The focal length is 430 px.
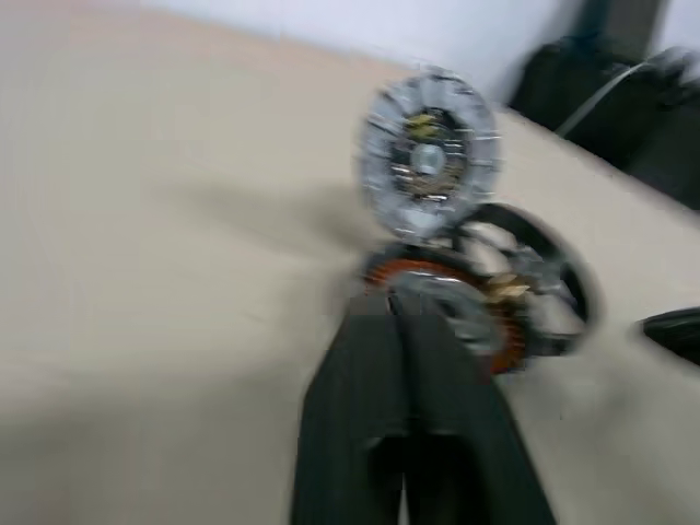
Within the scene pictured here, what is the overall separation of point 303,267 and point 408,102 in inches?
3.80

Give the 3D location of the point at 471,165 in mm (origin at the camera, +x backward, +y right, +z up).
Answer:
(-233, 66, 53)

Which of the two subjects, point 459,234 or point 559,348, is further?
point 459,234

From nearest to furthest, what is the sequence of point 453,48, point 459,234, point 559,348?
1. point 559,348
2. point 459,234
3. point 453,48

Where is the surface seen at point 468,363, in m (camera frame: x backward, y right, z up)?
(-0.069, 0.019, -0.016)

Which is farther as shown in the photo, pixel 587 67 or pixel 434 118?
pixel 587 67

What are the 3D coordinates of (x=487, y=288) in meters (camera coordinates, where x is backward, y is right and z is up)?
(-0.213, 0.068, -0.012)

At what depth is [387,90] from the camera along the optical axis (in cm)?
19.4

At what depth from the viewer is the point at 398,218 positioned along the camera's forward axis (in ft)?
0.694

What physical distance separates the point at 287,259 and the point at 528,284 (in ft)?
0.400

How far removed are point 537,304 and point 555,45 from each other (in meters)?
0.920

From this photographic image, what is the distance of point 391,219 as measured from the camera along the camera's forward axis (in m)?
0.208

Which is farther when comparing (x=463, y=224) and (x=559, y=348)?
(x=463, y=224)

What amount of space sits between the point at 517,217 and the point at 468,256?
0.126 ft

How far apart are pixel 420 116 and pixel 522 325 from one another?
0.362 feet

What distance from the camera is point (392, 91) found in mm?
195

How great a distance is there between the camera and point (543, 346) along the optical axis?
19.3 cm

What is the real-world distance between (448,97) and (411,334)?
0.578 feet

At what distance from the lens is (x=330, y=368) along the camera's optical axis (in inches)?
2.73

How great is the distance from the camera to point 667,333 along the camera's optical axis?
0.189 metres

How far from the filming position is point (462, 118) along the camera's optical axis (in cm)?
22.2

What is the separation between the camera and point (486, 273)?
8.74 inches

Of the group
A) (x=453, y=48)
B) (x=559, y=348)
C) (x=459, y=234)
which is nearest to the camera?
(x=559, y=348)
